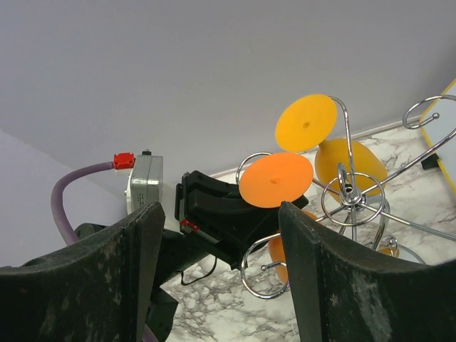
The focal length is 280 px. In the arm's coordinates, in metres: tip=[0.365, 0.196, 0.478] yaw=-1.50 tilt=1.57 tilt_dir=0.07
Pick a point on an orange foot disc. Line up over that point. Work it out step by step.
Orange foot disc: pixel (279, 177)
Where the gripper would land: (363, 341)
Offset right in the picture ≈ 0.005 m (measured parallel to the ground, though from here the point appears left of the landing spot)
Offset up in the picture ≈ 0.094 m
Picture right, in the arm's axes = (cos(yaw), sin(yaw)) = (cos(-1.50), sin(-1.50)) = (0.071, -0.997)
Picture up, in the arm's axes = (-sin(yaw), cos(yaw)) = (0.997, 0.071)
Move = offset right · picture right + offset up · picture up = 0.005 · (0.071, -0.997) + 0.094 · (0.997, 0.071) = (0.094, 0.002) m
New position = tip + move = (0.365, 0.196) + (0.094, 0.002) = (0.459, 0.198) m
Length of the move = √(0.094² + 0.002²) = 0.094 m
Lined up before the move (within 0.02 m)? 0.094 ≥ 0.02, so no
